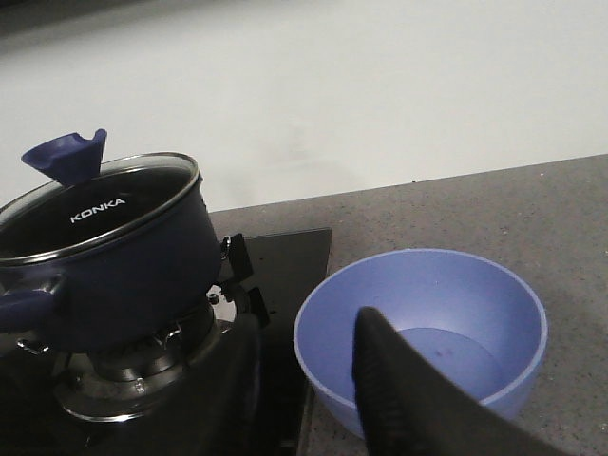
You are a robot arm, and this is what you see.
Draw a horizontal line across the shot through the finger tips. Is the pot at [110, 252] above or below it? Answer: above
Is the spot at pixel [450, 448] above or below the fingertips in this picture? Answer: below
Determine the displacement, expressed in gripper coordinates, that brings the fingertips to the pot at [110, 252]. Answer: 12.7 centimeters to the left; 5.7 centimeters down; 18.1 centimeters forward
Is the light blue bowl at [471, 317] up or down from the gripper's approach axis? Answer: down
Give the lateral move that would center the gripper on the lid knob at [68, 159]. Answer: 17.5 centimeters to the left
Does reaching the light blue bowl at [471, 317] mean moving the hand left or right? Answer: right
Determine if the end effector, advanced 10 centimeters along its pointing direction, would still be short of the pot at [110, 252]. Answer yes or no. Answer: yes
